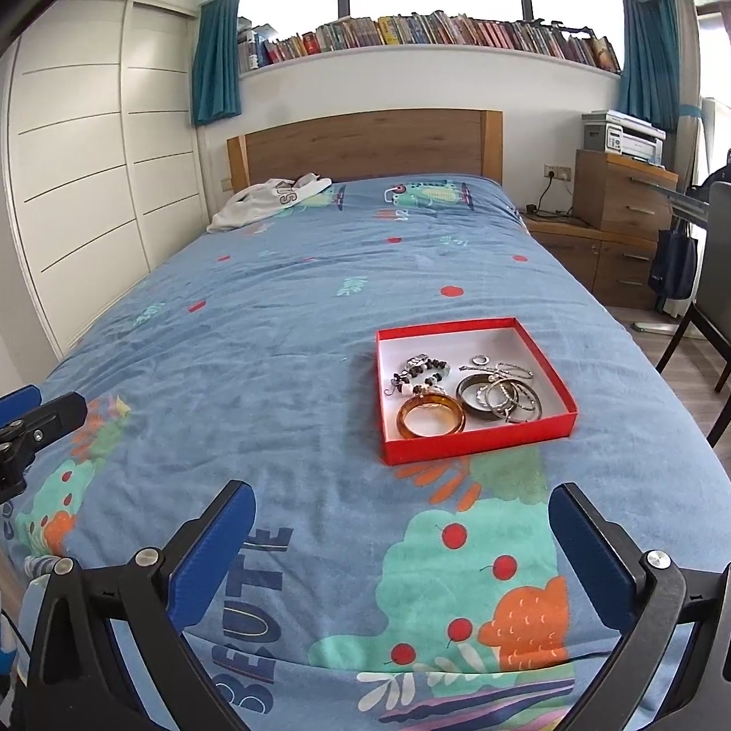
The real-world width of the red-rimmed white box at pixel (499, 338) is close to 21.9 cm.
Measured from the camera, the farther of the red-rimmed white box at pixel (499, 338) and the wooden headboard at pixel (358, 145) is the wooden headboard.
